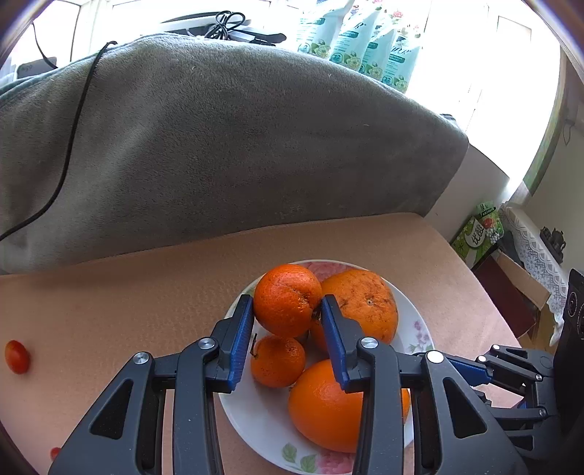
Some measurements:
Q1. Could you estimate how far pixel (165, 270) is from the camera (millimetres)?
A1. Approx. 181mm.

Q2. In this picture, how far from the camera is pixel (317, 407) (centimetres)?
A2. Approx. 9.4cm.

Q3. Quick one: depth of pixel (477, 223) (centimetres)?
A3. Approx. 50.8cm.

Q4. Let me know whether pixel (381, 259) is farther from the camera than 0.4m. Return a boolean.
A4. False

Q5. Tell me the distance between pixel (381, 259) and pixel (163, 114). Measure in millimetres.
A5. Approx. 262mm.

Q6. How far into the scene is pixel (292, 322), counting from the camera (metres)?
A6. Approx. 0.104m.

